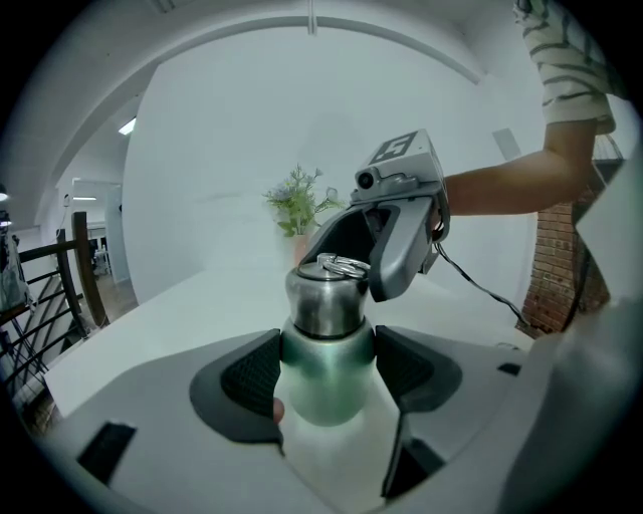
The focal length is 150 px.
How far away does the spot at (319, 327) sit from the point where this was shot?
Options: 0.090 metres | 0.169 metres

0.090 metres

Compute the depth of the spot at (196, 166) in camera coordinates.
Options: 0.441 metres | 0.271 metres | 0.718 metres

0.441 metres

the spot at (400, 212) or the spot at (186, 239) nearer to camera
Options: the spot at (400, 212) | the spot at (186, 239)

the spot at (400, 212)

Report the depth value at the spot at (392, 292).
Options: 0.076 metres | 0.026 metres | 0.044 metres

0.076 metres

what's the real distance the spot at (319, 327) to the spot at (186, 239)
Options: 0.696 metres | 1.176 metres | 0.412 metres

0.696 metres

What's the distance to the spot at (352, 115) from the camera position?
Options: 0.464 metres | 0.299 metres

0.464 metres

